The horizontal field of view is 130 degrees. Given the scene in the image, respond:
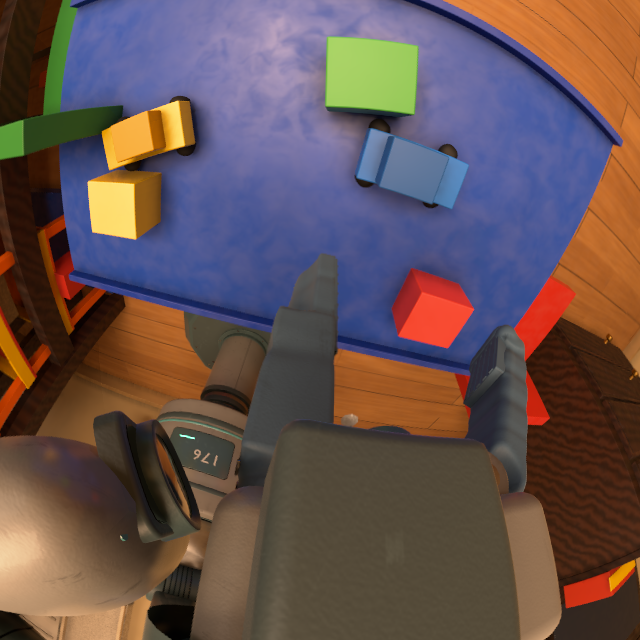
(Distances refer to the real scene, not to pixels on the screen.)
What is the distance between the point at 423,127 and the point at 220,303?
16.20 inches

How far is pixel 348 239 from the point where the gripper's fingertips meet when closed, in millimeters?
254

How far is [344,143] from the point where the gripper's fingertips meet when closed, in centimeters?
25.1

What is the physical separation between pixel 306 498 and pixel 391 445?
0.013 meters

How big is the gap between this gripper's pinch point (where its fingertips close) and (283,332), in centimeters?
7.1

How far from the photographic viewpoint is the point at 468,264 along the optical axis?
1.283 feet

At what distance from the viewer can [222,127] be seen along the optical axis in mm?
289

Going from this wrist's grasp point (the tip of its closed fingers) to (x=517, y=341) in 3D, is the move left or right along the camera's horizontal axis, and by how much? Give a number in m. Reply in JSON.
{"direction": "right", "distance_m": 0.098}

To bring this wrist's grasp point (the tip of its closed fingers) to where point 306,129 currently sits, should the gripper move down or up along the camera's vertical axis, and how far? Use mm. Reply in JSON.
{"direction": "up", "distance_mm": 214}

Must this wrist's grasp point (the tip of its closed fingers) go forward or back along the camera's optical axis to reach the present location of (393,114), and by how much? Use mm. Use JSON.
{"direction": "forward", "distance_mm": 95}

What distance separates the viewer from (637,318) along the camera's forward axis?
985 millimetres

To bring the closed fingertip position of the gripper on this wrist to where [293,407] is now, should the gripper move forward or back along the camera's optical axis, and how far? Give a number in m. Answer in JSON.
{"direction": "back", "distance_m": 0.085}

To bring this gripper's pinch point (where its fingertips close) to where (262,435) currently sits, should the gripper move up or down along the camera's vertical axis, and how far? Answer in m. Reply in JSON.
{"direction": "down", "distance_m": 0.044}

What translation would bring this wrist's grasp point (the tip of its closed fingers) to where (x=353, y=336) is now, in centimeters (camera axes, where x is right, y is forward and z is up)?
(5.3, 34.5, -4.8)

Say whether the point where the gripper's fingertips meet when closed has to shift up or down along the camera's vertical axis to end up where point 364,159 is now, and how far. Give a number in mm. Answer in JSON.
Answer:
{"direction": "up", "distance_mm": 152}

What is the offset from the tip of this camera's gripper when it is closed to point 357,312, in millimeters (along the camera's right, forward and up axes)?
(56, 312, -7)

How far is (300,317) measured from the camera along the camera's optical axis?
91mm

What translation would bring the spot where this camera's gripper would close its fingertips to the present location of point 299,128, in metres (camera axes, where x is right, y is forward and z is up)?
(-0.031, 0.142, 0.216)

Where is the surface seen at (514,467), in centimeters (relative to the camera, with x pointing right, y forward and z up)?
(6.2, 6.7, -4.7)

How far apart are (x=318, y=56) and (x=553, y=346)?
117.1cm
